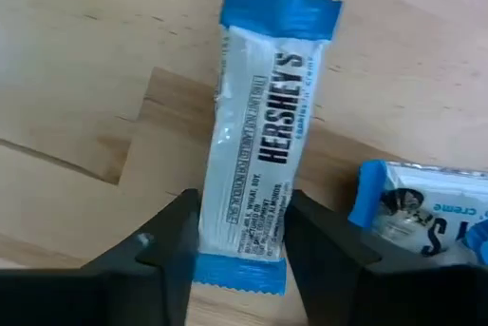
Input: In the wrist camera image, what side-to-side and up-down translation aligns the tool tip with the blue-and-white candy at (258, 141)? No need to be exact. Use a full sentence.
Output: To aim the arm at the blue-and-white candy at (258, 141), jog it 1 mm to the right and 28 mm up.
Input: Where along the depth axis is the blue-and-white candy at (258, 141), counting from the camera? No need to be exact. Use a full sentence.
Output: From where the picture was taken, the blue-and-white candy at (258, 141) is about 88 mm away.
